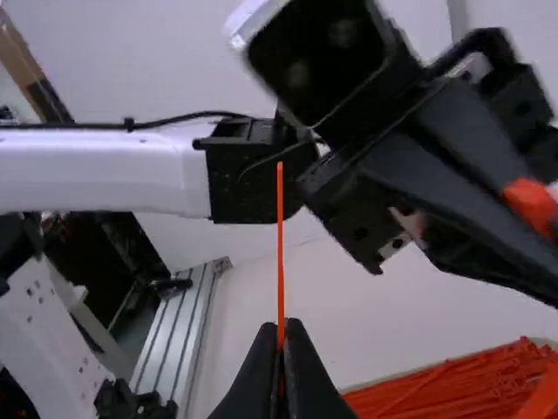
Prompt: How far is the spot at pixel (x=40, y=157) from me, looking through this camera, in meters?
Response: The camera is 0.217 meters from the spot at pixel (x=40, y=157).

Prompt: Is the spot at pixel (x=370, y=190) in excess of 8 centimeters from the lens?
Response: yep

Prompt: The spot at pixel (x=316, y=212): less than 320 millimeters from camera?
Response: yep

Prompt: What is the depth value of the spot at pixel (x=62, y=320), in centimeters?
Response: Roughly 33.2 centimeters.

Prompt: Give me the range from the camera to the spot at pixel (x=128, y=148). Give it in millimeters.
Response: The camera is 215 millimeters from the spot at pixel (x=128, y=148).

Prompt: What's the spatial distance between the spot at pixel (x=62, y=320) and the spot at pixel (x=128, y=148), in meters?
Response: Approximately 0.221 meters.

